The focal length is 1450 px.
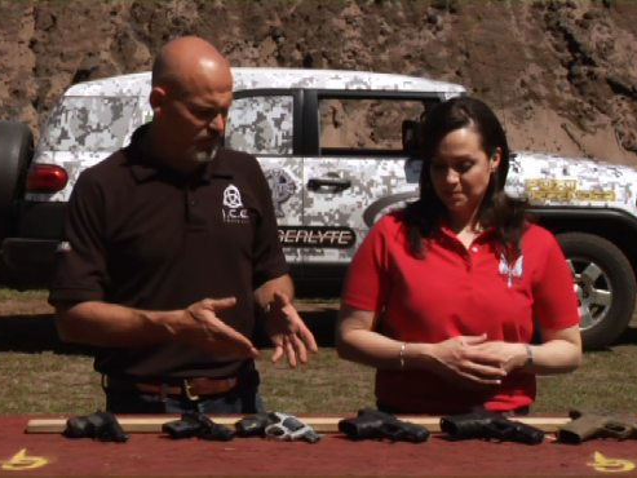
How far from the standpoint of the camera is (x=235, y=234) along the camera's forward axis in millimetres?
3799

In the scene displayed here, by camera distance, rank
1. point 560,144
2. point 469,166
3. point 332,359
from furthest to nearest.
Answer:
point 560,144
point 332,359
point 469,166

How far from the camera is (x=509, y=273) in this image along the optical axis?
379 centimetres

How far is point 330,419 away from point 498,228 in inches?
28.6

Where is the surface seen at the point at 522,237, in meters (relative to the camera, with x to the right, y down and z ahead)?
(0.54, -0.01, 3.84)

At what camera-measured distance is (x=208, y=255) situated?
377 centimetres

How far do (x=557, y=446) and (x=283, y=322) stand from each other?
0.81 meters

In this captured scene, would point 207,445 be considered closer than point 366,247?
Yes

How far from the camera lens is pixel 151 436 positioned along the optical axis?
3.32m

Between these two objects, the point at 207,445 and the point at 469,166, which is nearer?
the point at 207,445

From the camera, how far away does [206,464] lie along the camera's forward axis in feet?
9.85

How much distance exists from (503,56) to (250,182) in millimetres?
19332

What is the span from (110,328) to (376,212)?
6.27 metres

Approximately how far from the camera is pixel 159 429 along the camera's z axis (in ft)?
11.0

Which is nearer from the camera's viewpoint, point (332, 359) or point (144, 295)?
point (144, 295)

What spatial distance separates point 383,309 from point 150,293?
2.11 feet

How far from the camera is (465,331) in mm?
3766

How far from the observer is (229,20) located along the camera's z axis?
2264 cm

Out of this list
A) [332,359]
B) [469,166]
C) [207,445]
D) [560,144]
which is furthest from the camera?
[560,144]

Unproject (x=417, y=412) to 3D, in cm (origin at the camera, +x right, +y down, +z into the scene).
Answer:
(26, 46, 380)

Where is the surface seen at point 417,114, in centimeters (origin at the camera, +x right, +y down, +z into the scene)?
(150, -189, 2195)

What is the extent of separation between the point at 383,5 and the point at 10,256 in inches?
561

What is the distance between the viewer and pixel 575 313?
12.7ft
